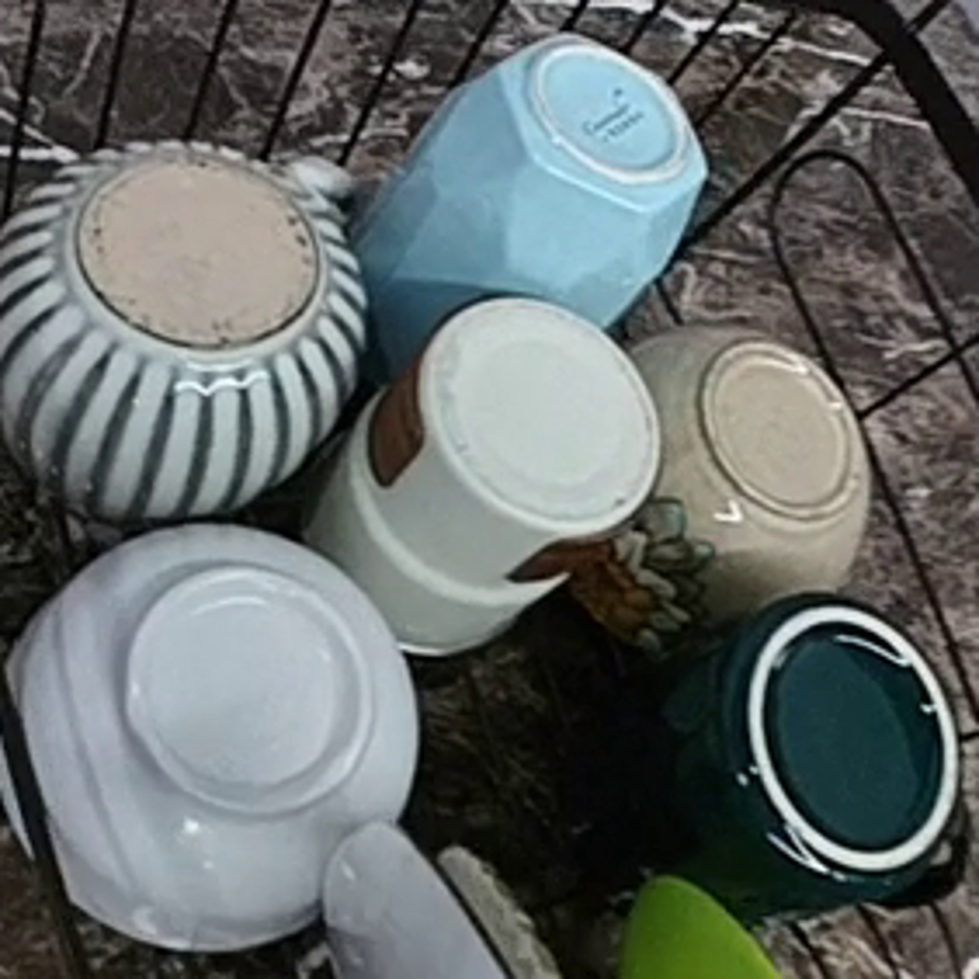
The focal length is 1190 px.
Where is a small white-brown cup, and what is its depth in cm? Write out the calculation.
Position in the image: (484, 463)
Endpoints: (400, 378), (558, 548)
Size in the image = sqrt((558 - 400)**2 + (548 - 378)**2) = 232 px
True size ~ 5.5 cm
Depth = focal length * true size / size in the image = 1190 * 5.5 / 232 = 28.2 cm
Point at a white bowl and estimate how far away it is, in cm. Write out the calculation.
Position in the image: (213, 730)
Endpoints: (171, 528), (277, 938)
Size in the image = sqrt((277 - 171)**2 + (938 - 528)**2) = 423 px
True size ~ 10.1 cm
Depth = focal length * true size / size in the image = 1190 * 10.1 / 423 = 28.4 cm
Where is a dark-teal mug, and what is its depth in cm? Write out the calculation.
Position in the image: (807, 758)
Endpoints: (782, 600), (819, 911)
Size in the image = sqrt((819 - 782)**2 + (911 - 600)**2) = 313 px
True size ~ 7.9 cm
Depth = focal length * true size / size in the image = 1190 * 7.9 / 313 = 30.0 cm
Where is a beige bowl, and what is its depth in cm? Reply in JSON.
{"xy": [748, 463], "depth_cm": 33.4}
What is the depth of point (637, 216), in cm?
28.5
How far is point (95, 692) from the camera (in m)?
0.25
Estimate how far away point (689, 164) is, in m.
0.29
